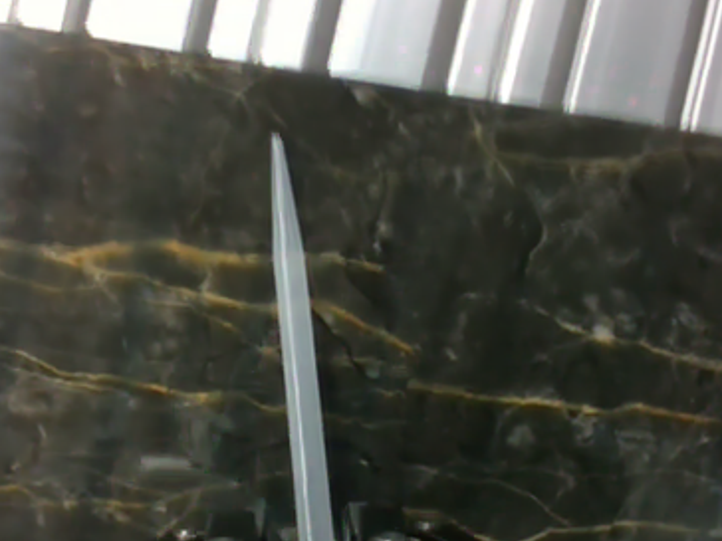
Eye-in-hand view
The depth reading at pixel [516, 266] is 29.7 centimetres.
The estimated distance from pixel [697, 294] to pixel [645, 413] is 4.2 centimetres.
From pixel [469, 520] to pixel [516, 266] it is 8.5 centimetres.
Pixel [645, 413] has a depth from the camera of 29.8 centimetres.
